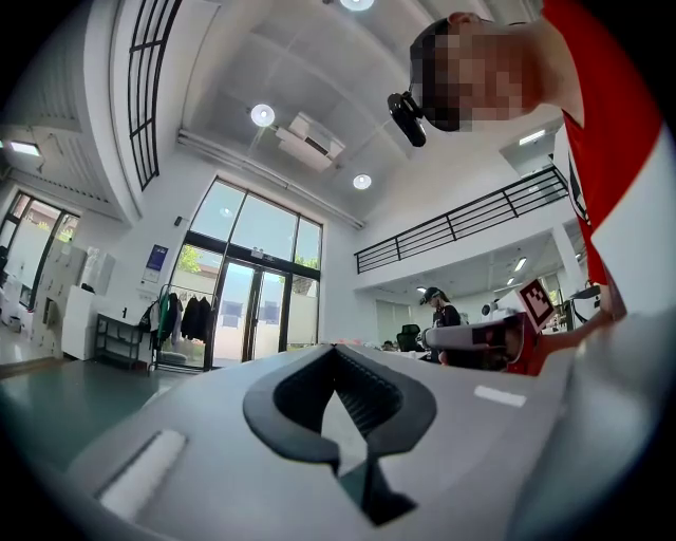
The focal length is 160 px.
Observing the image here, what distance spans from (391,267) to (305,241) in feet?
8.673

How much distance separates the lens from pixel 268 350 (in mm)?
3189

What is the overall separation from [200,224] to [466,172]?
6673mm

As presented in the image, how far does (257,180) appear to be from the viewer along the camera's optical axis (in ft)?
12.248

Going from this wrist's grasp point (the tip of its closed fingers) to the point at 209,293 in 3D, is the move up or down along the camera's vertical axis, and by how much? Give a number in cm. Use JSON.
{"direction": "down", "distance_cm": 44.4}

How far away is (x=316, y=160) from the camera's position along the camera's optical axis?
12.144 ft

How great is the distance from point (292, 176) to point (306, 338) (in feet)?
15.281

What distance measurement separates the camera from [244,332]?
2.966 m

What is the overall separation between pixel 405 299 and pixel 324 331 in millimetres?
4627

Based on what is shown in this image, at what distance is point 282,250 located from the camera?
13.575ft

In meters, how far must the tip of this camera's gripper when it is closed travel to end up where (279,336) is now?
3.898

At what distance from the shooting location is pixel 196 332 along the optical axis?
206.4cm

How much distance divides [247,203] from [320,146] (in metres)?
2.365

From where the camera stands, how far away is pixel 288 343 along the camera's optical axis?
3522 millimetres

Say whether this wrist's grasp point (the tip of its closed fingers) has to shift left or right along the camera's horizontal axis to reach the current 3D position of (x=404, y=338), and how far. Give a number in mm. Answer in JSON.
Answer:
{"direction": "right", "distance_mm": 1192}

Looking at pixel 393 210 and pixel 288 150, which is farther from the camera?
pixel 393 210

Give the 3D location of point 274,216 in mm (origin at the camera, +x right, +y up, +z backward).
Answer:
(-1746, 1492, -4260)

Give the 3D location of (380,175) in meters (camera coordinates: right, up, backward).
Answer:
(1.571, 3.210, -4.967)

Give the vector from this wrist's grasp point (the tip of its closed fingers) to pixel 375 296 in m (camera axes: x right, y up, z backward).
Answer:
(1.489, -0.997, -5.695)

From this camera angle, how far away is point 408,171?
4.569 meters

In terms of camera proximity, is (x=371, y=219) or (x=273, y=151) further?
(x=371, y=219)

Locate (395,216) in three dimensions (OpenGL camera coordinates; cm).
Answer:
(188.4, 164.2, -469.1)

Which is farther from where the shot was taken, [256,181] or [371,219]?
[371,219]

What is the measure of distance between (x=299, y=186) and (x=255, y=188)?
121.9 centimetres

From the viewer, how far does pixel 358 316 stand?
497.3 cm
